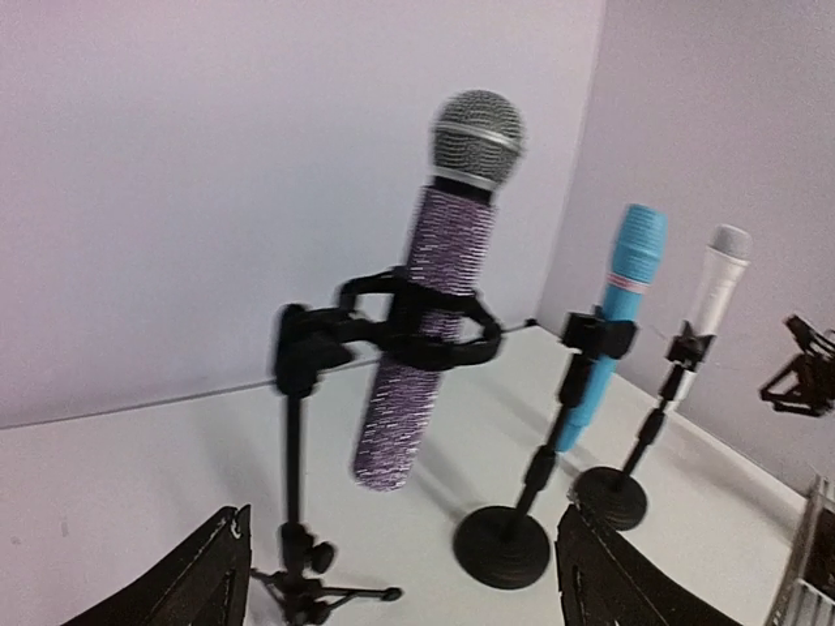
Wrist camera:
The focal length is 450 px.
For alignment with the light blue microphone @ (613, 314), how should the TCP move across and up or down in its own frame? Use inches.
right 6.9 in, down 2.6 in
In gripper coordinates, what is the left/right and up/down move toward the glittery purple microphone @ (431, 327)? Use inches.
right 0.5 in, down 0.9 in
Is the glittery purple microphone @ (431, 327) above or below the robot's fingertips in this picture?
above
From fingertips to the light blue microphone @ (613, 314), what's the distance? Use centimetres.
31.1 cm
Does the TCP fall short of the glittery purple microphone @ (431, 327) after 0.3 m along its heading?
nope
